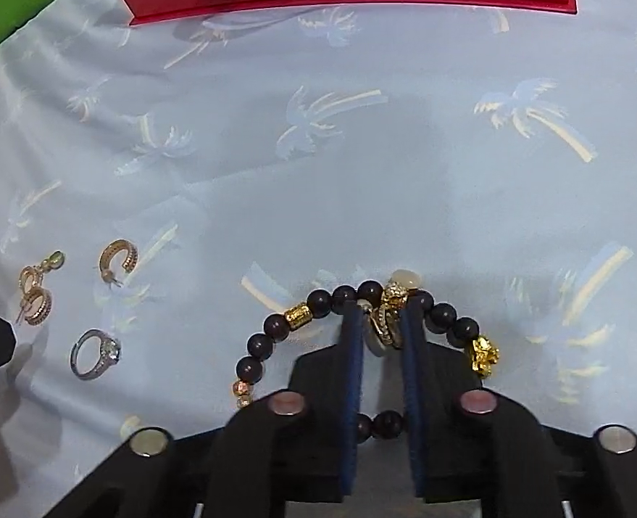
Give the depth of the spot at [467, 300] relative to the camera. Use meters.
0.132 m from the camera.
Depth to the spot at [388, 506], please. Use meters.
It's roughly 0.108 m from the lens.
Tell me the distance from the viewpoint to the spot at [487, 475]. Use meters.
Estimated at 0.067 m.
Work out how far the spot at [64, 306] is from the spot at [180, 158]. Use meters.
That's roughly 0.086 m.
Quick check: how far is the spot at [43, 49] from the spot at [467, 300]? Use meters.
approx 0.431 m
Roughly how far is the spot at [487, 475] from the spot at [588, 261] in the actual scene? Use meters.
I get 0.091 m.
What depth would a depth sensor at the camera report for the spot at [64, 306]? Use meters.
Looks like 0.172 m.
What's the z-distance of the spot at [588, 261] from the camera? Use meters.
Somewhere near 0.126 m.
